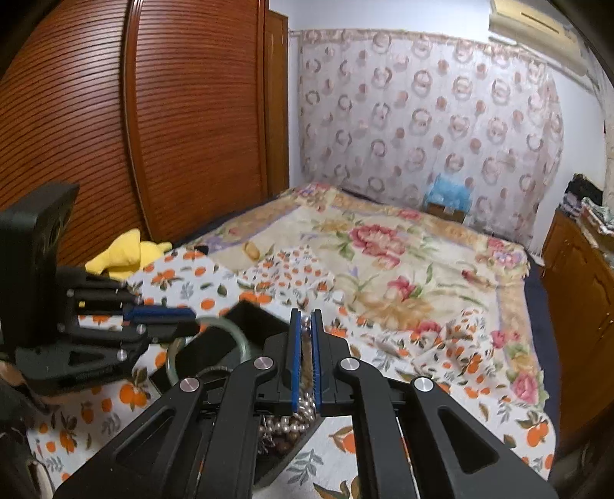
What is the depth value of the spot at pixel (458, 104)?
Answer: approximately 119.5 centimeters
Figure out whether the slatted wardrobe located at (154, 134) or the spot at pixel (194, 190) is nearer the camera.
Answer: the slatted wardrobe located at (154, 134)
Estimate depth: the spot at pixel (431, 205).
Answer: approximately 156.7 centimeters
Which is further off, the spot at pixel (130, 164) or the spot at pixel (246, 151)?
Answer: the spot at pixel (246, 151)
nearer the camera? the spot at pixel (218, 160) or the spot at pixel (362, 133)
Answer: the spot at pixel (218, 160)
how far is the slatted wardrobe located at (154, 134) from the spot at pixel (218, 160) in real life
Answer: approximately 36.3 centimeters
